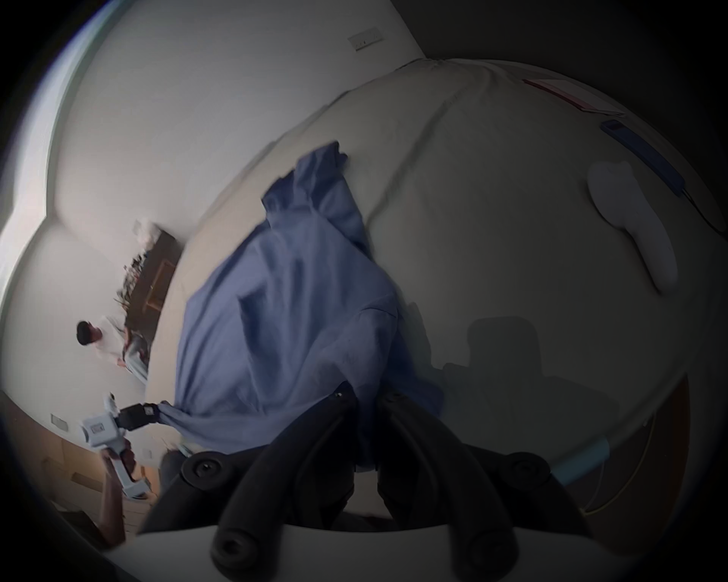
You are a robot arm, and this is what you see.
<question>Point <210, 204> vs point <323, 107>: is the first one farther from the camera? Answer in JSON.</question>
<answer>{"result": true}</answer>
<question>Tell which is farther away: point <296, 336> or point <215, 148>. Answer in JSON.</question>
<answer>{"result": "point <215, 148>"}</answer>
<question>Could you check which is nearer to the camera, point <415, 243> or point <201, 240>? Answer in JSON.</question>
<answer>{"result": "point <415, 243>"}</answer>
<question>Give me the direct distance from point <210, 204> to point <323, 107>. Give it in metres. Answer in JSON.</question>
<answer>{"result_m": 1.047}</answer>
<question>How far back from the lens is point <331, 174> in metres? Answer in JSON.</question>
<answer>{"result_m": 0.305}</answer>
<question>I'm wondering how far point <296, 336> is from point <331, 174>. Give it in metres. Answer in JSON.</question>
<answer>{"result_m": 0.250}</answer>
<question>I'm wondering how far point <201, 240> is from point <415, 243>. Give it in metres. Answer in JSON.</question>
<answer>{"result_m": 1.057}</answer>
